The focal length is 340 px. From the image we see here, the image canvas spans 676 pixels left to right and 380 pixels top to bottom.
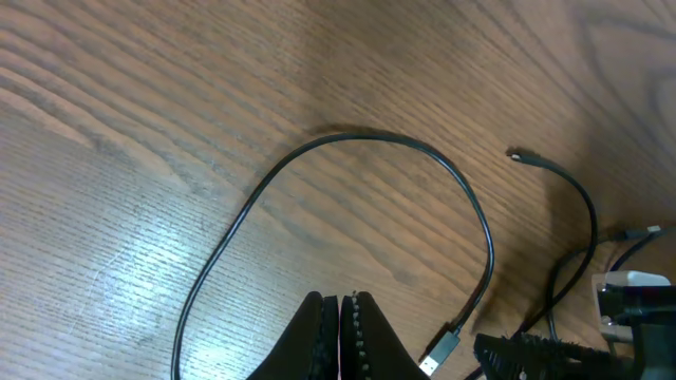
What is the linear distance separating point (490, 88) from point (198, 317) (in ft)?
0.889

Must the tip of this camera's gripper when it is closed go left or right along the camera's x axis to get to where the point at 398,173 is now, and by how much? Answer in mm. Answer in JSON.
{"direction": "right", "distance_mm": 44}

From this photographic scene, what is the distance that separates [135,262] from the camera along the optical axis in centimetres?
22.4

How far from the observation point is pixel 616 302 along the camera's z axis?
19.7cm

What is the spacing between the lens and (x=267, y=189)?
0.770 feet

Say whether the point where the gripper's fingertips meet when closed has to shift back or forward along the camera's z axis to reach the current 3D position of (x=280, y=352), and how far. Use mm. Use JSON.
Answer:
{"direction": "back", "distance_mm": 32}

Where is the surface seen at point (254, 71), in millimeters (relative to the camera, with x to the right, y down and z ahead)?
(-56, -77, 220)

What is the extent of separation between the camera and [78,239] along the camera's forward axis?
0.702 feet

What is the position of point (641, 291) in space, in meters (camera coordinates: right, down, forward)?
(0.169, 0.057, 0.191)

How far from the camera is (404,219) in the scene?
26.1 cm

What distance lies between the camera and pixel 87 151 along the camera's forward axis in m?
0.207

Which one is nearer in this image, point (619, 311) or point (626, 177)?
point (619, 311)

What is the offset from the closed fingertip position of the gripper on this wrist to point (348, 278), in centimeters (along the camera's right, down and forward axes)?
(0.6, 3.2, 16.4)

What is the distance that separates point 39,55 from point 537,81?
33.3 centimetres

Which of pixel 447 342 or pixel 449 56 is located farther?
pixel 447 342

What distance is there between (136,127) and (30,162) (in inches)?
2.48

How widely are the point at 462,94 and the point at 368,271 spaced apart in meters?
0.150

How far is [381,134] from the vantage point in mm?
246

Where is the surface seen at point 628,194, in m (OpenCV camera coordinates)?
(0.259, 0.004, 0.306)

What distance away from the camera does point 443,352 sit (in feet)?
0.942

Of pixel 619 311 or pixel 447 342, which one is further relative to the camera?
pixel 447 342

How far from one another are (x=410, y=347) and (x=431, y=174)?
144 mm

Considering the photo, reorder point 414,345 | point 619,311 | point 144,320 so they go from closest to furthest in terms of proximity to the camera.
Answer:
1. point 619,311
2. point 144,320
3. point 414,345

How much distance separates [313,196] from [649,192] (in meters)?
0.309

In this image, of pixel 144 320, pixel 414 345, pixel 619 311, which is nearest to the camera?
pixel 619 311

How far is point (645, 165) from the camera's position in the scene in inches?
11.97

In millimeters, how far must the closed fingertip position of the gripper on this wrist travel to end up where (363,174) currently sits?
160
